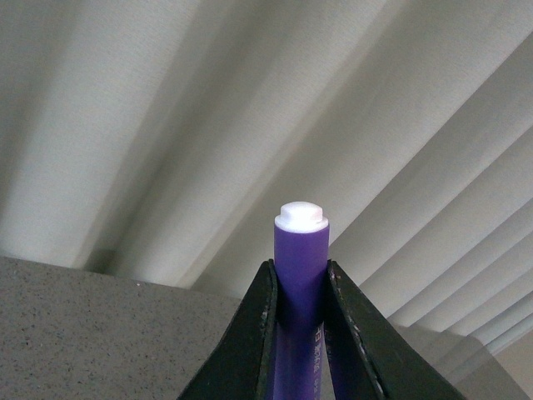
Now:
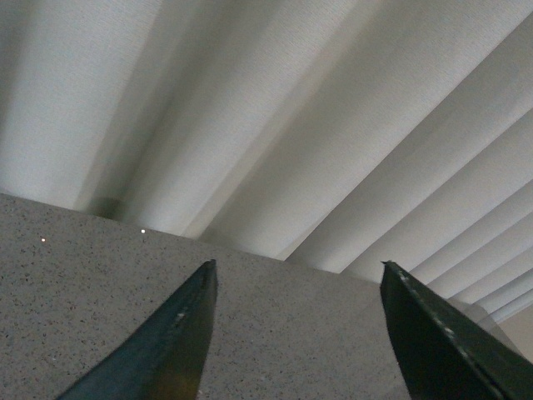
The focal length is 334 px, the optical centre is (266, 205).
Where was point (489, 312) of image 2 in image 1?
[484, 344]
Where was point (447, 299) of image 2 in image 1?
[441, 332]
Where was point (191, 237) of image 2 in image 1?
[184, 287]
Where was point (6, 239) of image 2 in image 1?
[8, 303]
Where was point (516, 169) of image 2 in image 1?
[493, 209]
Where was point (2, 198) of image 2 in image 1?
[4, 262]
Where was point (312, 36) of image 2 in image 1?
[291, 110]
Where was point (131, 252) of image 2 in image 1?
[127, 307]
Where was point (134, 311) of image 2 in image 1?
[130, 368]
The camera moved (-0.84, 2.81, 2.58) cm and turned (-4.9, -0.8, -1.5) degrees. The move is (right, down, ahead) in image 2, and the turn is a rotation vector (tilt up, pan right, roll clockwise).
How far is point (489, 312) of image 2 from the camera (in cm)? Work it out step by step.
Same point in image 1: (484, 344)
Lens distortion: small
Corrected for the turn = (484, 344) rotated by (4.9, 0.8, 1.5) degrees = (480, 318)
Shift in x = 480 − 489 = -9 px, too small to triangulate
Depth ≈ 102.0 cm
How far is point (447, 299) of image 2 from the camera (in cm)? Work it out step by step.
Same point in image 1: (441, 332)
Lens distortion: small
Corrected for the turn = (441, 332) rotated by (4.9, 0.8, 1.5) degrees = (439, 305)
Shift in x = 439 − 447 = -8 px, too small to triangulate
Depth ≈ 90.1 cm
